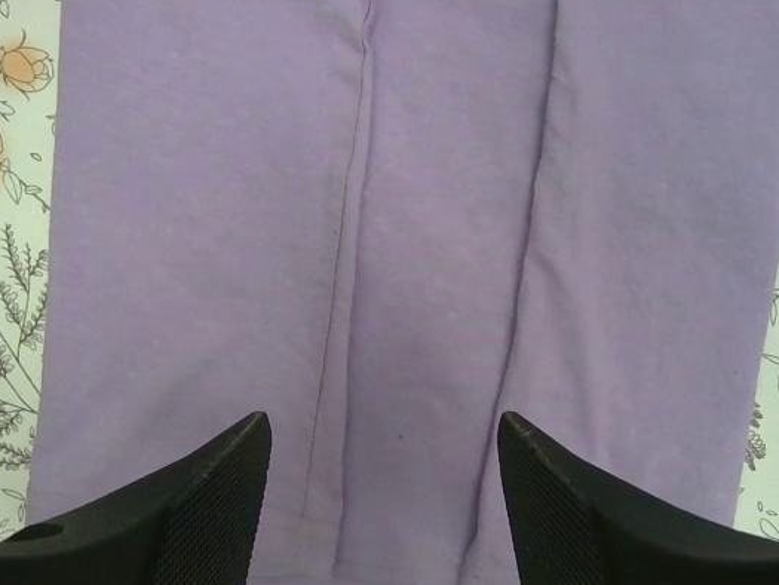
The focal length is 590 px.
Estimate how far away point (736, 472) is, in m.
0.22
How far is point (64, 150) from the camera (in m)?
0.21
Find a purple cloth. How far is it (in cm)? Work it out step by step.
Position in the image: (382, 217)
Endpoints: (52, 263), (764, 312)
Size in pixels = √((764 − 52)² + (312 − 263)²) = 714 px
Actual size ≈ 26.7 cm
Depth = focal length × actual size / size in pixels = 590 × 26.7 / 714 = 22.1 cm
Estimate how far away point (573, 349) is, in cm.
21.7
